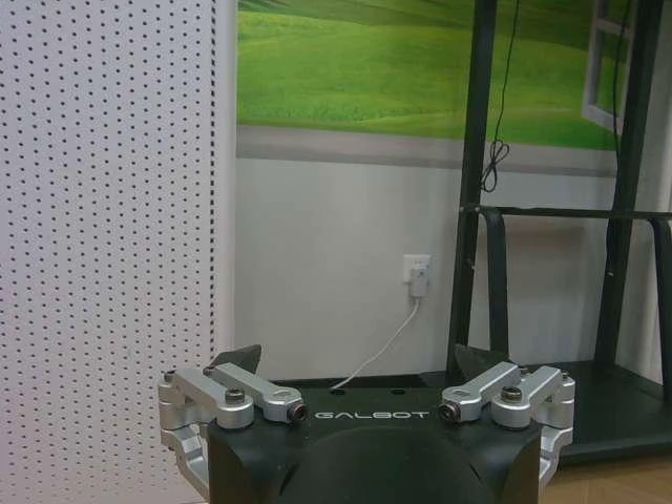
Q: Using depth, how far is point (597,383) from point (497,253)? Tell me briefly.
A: Somewhere around 0.59 m.
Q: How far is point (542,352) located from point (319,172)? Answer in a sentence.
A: The distance is about 0.95 m.
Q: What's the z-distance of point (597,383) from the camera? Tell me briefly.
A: 1.21 m, roughly.
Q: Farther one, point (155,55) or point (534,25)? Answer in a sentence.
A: I'd go with point (534,25).
